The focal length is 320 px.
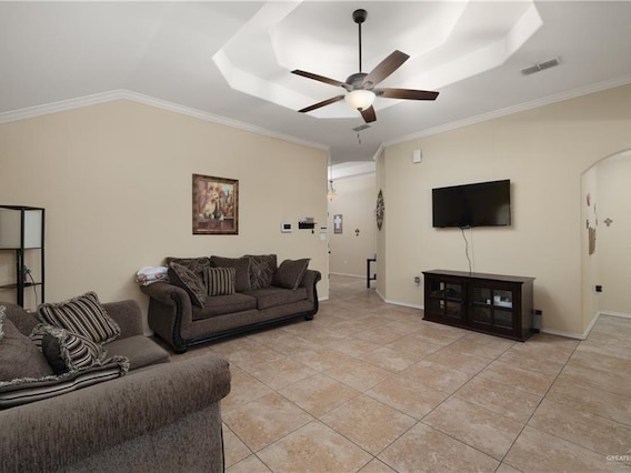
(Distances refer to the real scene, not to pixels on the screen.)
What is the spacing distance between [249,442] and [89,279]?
2.73 meters

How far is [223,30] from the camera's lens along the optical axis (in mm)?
2622

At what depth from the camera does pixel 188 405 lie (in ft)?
3.97

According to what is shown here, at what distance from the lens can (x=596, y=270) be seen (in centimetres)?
470

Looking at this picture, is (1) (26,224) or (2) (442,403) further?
(1) (26,224)

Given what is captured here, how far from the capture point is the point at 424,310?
455 centimetres

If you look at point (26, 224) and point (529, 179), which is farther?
point (529, 179)

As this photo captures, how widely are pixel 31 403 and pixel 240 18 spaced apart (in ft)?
8.90

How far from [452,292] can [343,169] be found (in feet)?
18.2

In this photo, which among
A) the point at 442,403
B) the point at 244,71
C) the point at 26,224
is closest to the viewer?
the point at 442,403

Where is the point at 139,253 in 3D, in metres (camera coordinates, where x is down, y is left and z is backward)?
(0.21, 2.13, -3.80)

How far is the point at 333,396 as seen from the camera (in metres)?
2.43

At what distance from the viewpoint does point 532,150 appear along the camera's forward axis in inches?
159

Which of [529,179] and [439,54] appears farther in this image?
[529,179]

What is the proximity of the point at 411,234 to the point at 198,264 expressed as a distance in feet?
11.1

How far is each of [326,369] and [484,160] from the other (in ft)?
11.8

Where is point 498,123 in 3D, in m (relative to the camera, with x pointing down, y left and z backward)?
(-1.54, -2.49, -4.32)

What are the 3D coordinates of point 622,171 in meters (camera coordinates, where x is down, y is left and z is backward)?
(-0.97, -4.56, -4.71)

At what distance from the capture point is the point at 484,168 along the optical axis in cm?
445

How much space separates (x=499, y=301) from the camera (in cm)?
385

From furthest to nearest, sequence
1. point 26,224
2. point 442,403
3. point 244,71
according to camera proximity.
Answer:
point 244,71 > point 26,224 > point 442,403

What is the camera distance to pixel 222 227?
4.56 meters

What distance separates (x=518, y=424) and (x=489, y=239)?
2.87 metres
